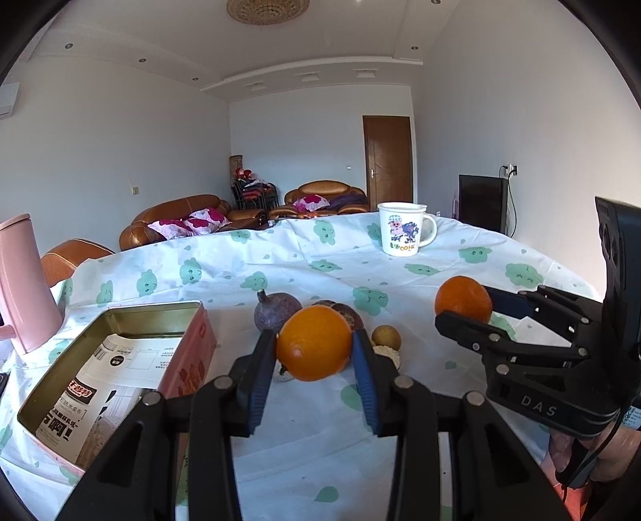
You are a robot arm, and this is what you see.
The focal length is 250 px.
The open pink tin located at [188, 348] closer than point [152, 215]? Yep.
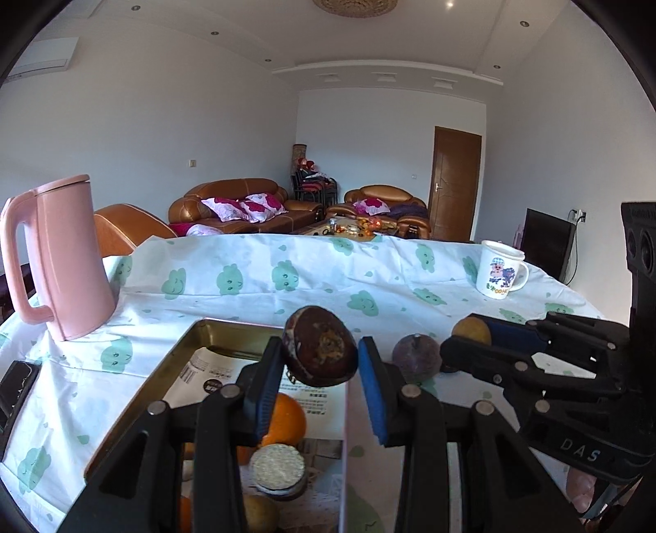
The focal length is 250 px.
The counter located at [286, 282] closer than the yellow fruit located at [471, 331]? Nope.
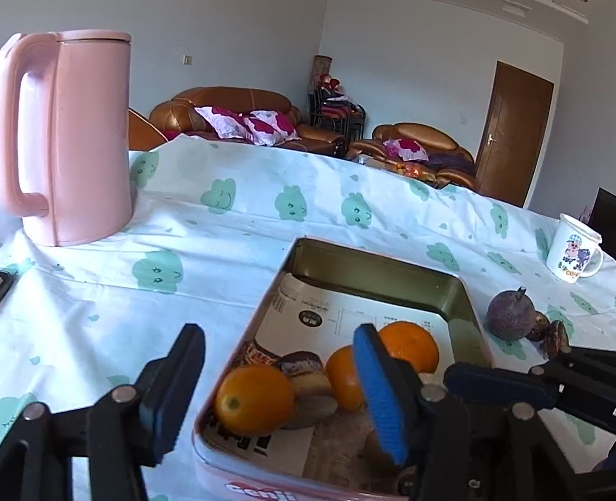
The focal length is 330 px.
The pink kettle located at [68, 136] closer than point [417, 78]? Yep.
